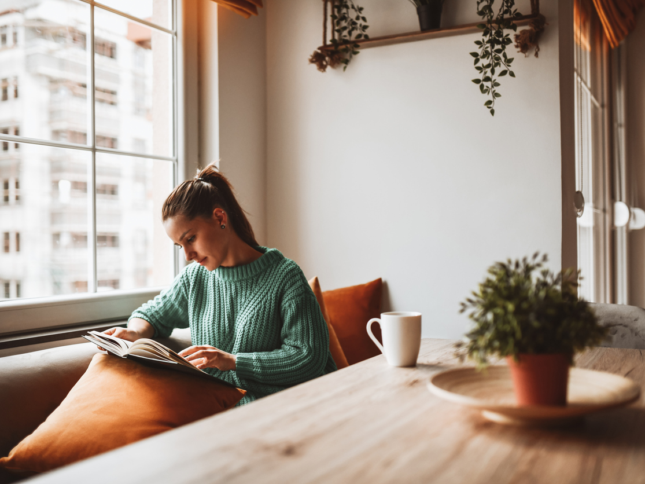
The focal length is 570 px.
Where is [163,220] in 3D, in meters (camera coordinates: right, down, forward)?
(-0.47, -0.06, 1.68)

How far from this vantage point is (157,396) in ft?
4.19

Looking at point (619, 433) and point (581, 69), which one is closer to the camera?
point (619, 433)

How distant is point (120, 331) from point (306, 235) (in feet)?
3.71

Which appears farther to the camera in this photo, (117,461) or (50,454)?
(50,454)

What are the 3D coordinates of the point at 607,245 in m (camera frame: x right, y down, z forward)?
(1.77, 0.02, 3.56)

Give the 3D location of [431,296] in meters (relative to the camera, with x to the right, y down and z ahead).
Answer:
(0.44, 0.22, 2.32)

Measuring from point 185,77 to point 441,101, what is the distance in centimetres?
105

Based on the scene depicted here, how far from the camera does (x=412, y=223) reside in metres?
2.36

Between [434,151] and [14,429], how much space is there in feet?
5.72

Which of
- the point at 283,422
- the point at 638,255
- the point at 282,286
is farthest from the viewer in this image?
the point at 638,255

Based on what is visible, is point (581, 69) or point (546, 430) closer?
point (546, 430)

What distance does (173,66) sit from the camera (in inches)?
90.9

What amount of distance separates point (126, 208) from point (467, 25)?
1.47 meters

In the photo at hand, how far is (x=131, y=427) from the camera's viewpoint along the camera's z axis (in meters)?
1.20

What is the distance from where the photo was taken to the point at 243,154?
98.8 inches

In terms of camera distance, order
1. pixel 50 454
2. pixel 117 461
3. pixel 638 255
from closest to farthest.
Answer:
1. pixel 117 461
2. pixel 50 454
3. pixel 638 255

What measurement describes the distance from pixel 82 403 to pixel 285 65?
1.83 metres

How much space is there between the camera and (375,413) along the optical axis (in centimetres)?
80

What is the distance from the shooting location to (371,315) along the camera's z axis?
231 centimetres

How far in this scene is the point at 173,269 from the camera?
2308 mm

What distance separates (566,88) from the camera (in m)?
2.17

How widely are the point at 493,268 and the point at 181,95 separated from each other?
186 cm
